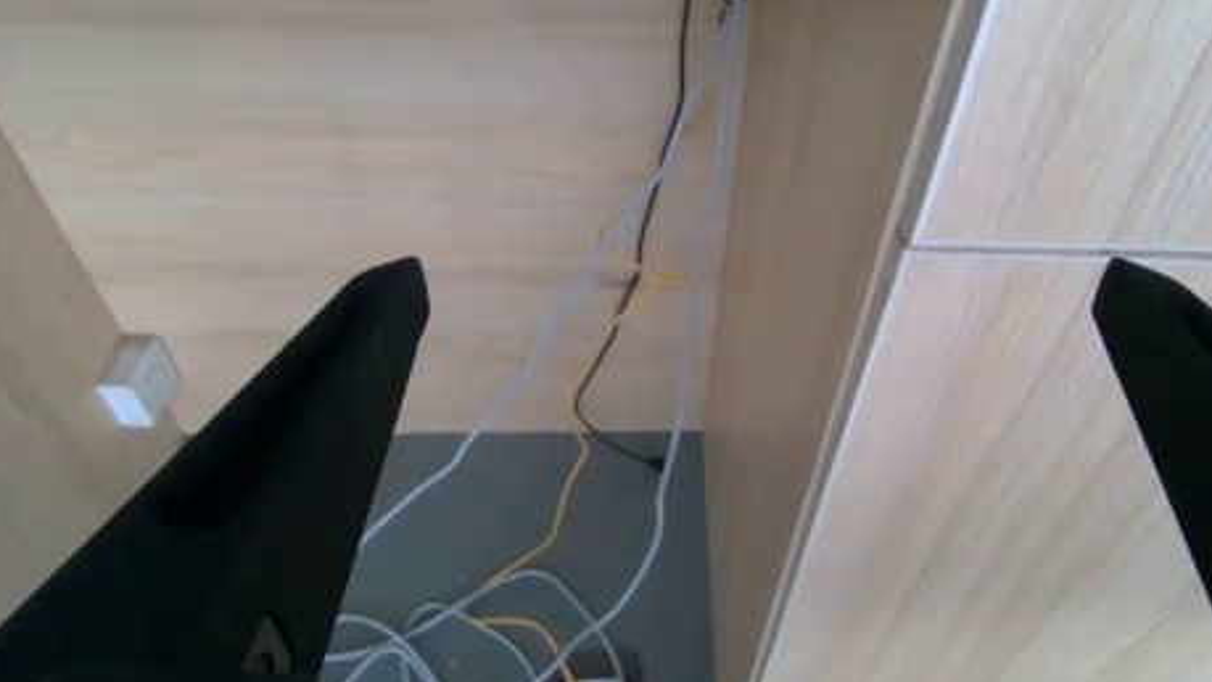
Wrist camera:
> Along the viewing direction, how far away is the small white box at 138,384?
1.085 meters
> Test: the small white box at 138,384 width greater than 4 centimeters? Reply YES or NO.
YES
